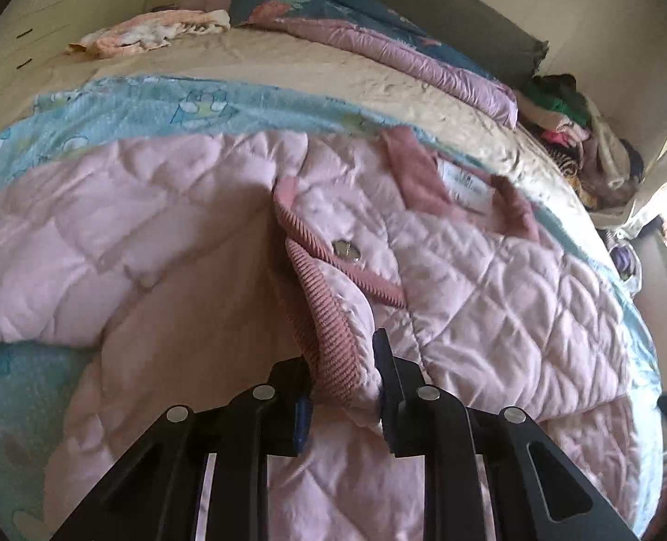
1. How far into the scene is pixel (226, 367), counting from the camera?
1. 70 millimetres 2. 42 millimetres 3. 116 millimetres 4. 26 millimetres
3. 116 millimetres
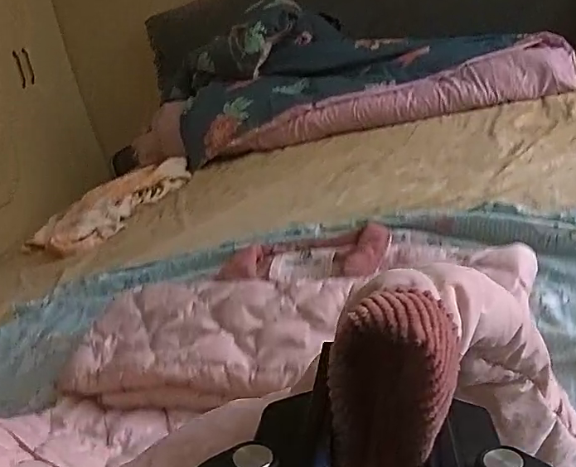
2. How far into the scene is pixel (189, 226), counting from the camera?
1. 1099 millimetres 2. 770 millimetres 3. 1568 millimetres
1. 1099 millimetres
